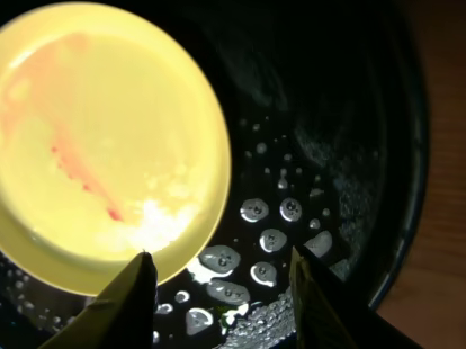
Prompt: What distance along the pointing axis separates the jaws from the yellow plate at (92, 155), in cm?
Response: 14.2 centimeters

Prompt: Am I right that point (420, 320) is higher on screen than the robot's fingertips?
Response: no

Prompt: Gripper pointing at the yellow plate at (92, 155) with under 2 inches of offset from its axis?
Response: no

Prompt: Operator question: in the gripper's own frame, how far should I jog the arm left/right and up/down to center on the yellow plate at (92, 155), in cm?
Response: left by 8.0 centimeters and down by 3.5 centimeters

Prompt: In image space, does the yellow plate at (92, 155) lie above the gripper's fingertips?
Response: yes

